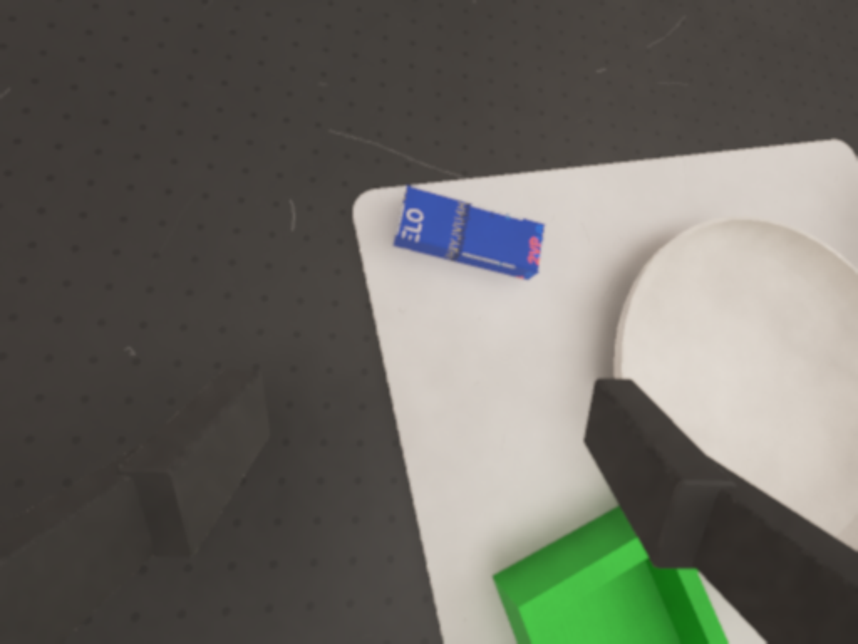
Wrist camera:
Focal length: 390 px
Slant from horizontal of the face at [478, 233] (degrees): 0
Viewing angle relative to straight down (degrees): 17
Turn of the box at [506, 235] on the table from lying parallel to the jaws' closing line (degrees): 9
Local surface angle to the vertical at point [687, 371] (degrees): 90
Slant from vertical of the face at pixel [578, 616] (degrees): 90
